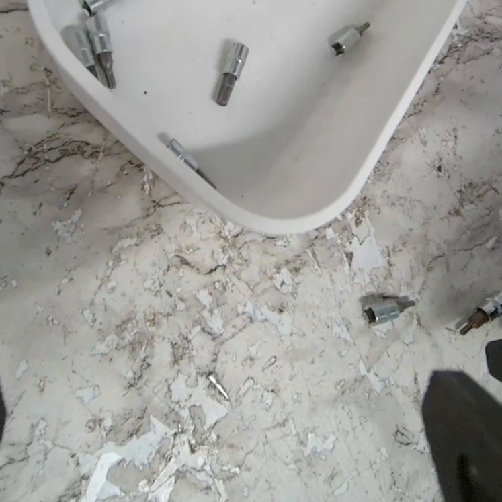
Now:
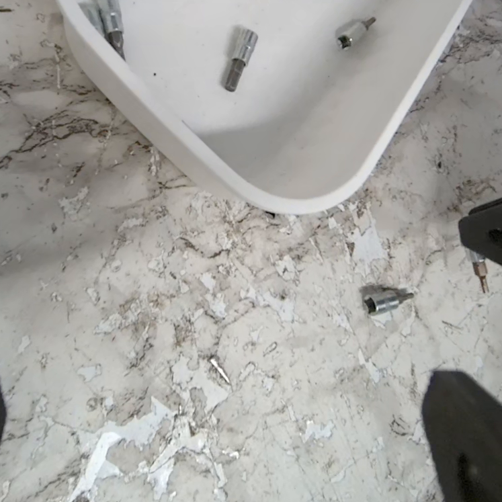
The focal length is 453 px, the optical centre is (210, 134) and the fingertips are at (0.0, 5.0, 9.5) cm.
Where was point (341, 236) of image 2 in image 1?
[339, 246]
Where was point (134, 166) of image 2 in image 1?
[127, 185]
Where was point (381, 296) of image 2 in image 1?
[381, 306]
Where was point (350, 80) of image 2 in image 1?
[344, 88]
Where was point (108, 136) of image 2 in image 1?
[100, 157]
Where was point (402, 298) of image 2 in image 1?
[403, 306]
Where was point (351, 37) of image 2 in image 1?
[345, 44]
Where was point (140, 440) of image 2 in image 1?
[140, 459]
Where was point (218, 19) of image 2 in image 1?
[208, 32]
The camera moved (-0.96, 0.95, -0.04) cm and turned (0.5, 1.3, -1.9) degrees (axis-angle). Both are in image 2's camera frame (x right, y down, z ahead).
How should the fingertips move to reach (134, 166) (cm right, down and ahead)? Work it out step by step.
Same point in image 1: (127, 185)
Lens distortion: small
Corrected for the turn = (127, 185) rotated by (-0.5, -1.3, 1.9) degrees = (115, 186)
Disparity in y = 186 − 166 = 20 px
Pixels from centre = 186 − 134 = 52 px
Depth = (focal length × move down − pixels from centre × move ahead) / disparity = (453 × 0.95 − 52 × (-0.04)) / 20 = (430.35 − (-2.08)) / 20 = 432.43 / 20 = 21.6 cm
Right of the camera = (x − centre x) × depth / focal length = (134 − 210) × 21.6 / 453 = -3.6 cm
Down from the camera = (y − centre y) × depth / focal length = (166 − 134) × 21.6 / 453 = 1.5 cm
Offset = (right, down, depth) − fingertips = (-3.6, 1.5, 21.6) − (0.0, 5.0, 9.5) = (-3.6, -3.5, 12.1) cm
Between the fingers? no
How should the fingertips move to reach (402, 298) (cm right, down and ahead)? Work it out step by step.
Same point in image 1: (403, 306)
Lens distortion: small
Corrected for the turn = (403, 306) rotated by (-0.5, -1.3, 1.9) degrees = (386, 315)
Disparity in y = 315 − 298 = 17 px
Pixels from centre = 315 − 134 = 181 px
Depth = (focal length × move down − pixels from centre × move ahead) / disparity = (453 × 0.95 − 181 × (-0.04)) / 17 = (430.35 − (-7.24)) / 17 = 437.59 / 17 = 25.7 cm
Right of the camera ≈ 10.9 cm
Down from the camera ≈ 8.7 cm
Offset = (right, down, depth) − fingertips = (10.9, 8.7, 25.7) − (0.0, 5.0, 9.5) = (10.9, 3.7, 16.2) cm
Between the fingers? no
